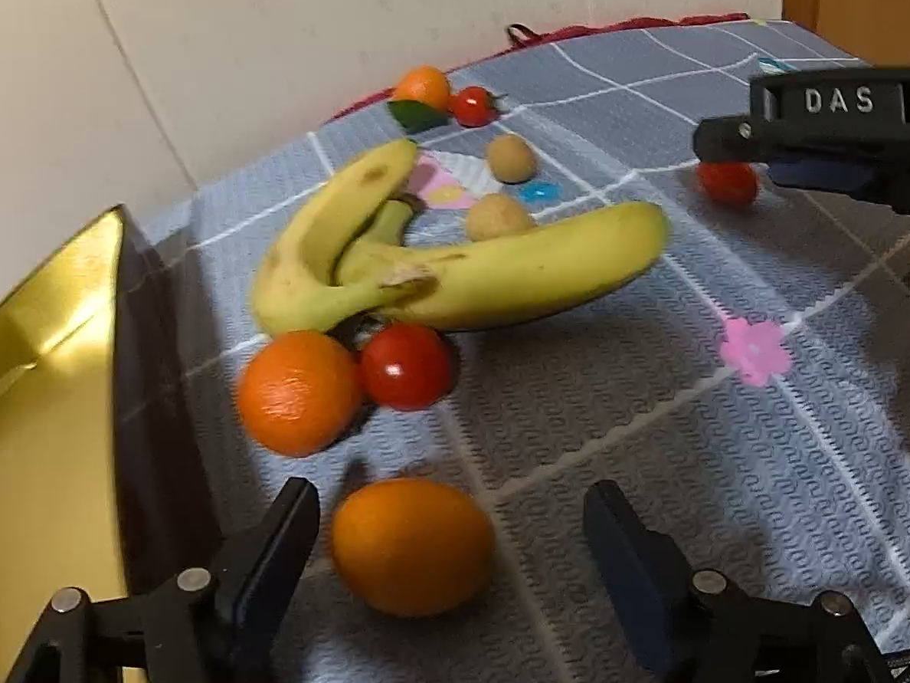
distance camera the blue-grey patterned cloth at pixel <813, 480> 11.0 centimeters
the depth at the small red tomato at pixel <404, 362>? 14.3 centimeters
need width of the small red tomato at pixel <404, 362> 2.9 centimeters
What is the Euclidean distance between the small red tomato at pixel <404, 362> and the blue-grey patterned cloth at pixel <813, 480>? 13.5 centimeters
